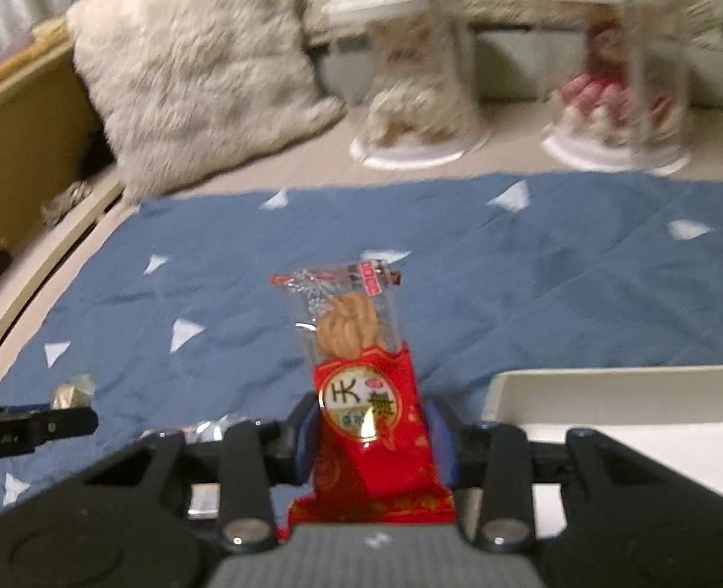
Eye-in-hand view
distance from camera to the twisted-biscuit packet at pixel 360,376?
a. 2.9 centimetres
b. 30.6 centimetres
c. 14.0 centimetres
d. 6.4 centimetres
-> c
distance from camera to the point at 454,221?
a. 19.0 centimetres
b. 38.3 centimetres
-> b
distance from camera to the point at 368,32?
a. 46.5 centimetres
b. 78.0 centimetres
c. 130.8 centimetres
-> a
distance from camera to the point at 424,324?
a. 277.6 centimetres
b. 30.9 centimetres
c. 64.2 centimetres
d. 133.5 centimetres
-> b
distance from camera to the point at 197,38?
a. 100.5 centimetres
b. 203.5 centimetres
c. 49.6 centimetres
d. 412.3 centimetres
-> c
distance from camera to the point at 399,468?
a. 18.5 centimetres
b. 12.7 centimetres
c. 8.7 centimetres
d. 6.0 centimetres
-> b
